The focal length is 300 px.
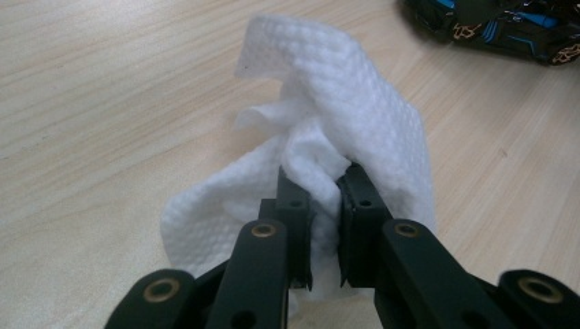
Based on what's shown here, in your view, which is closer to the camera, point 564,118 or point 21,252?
point 21,252

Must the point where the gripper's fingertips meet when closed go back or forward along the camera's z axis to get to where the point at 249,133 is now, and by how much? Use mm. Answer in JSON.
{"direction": "forward", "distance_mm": 23}

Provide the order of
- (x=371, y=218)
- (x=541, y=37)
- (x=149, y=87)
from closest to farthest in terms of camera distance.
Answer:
1. (x=371, y=218)
2. (x=149, y=87)
3. (x=541, y=37)

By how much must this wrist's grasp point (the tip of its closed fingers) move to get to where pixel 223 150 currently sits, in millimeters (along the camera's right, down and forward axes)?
(-39, -14, 17)

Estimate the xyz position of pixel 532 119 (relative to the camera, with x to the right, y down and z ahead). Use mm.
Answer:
(159, -29, 193)

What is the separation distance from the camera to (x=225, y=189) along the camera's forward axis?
95 mm

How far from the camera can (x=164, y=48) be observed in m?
0.145

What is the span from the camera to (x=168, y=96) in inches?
5.30

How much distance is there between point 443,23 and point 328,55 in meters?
0.140

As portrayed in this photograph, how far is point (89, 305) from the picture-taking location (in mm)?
96

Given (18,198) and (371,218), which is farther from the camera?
(18,198)

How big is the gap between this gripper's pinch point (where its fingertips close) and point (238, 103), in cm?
5.8

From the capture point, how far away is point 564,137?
0.193 metres

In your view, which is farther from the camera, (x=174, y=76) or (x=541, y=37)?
(x=541, y=37)

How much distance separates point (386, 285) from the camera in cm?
7.3

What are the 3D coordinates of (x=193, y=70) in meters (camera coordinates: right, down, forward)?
(-0.047, -0.046, 0.144)

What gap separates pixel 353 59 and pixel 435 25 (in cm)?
13.5

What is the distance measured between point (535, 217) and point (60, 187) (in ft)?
0.730

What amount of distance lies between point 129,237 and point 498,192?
0.179 m

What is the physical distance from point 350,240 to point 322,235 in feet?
0.042

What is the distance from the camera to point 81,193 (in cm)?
10.9

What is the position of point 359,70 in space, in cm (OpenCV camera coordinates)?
(2.0, -2.8, 8.8)

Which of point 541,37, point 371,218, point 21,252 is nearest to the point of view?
point 371,218

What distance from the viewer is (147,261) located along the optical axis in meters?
0.105

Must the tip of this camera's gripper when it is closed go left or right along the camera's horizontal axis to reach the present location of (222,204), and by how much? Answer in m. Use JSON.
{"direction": "left", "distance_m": 0.032}

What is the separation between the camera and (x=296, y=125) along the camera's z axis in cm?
9.7
